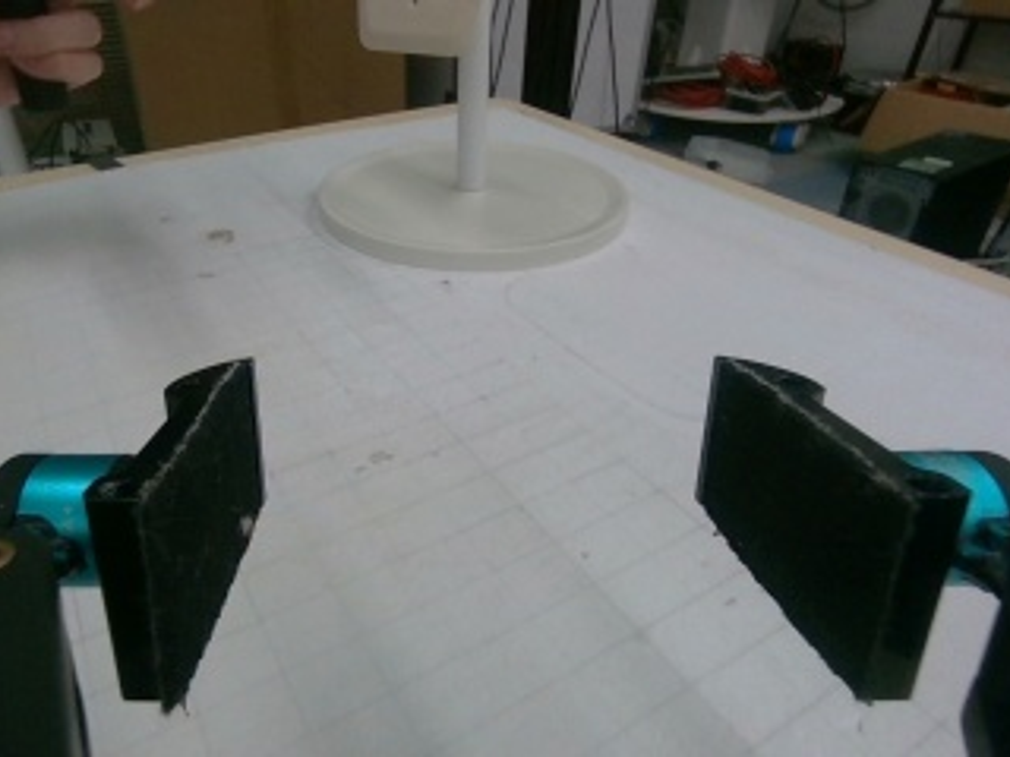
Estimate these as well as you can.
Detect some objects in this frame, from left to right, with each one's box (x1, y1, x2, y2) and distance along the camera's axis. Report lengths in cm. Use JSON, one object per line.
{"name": "cardboard box", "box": [123, 0, 404, 148], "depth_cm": 162.6}
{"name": "white round-base stand", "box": [316, 19, 628, 271], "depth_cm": 44.7}
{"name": "clear plastic bin", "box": [685, 136, 773, 186], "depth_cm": 257.6}

